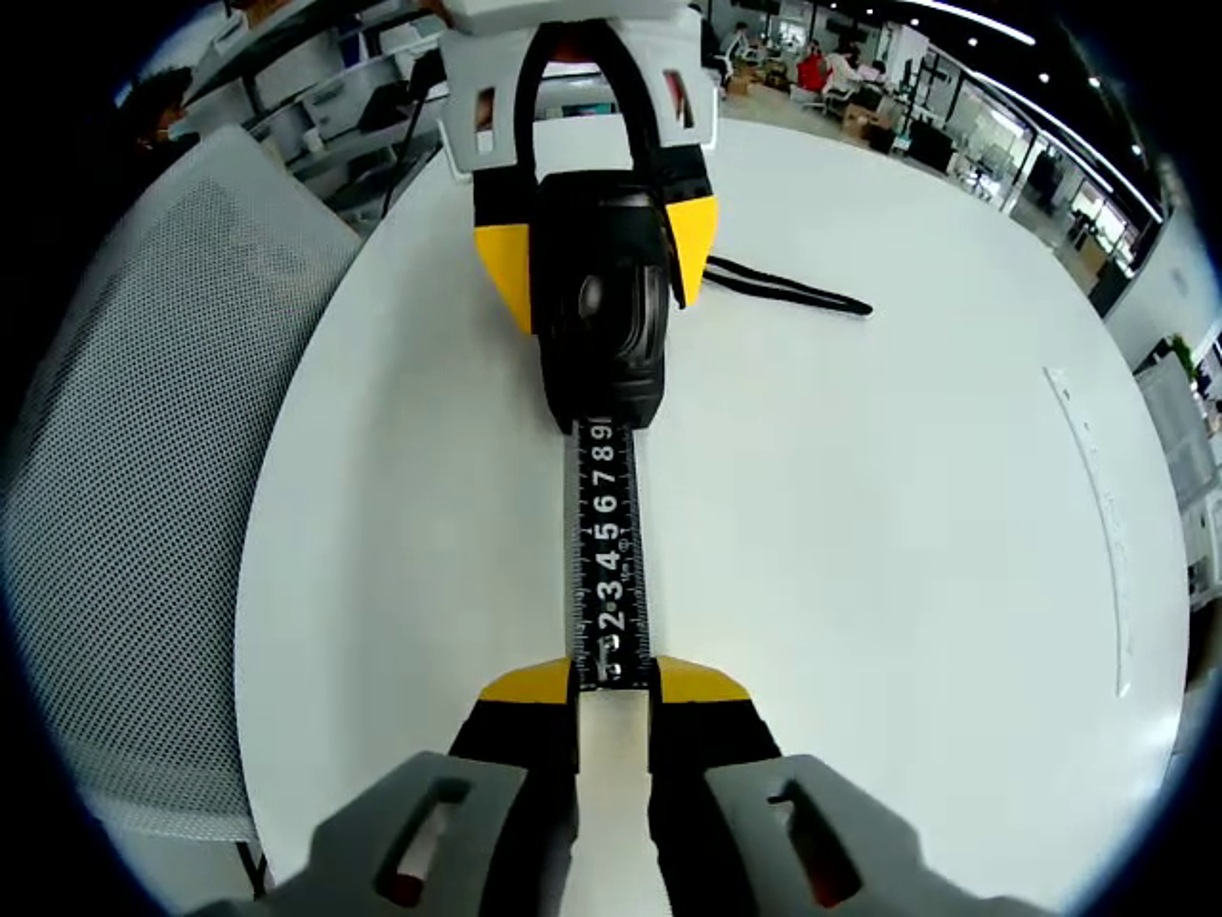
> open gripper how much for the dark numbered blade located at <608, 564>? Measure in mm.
21 millimeters
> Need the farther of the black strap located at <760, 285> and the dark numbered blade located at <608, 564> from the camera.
the black strap
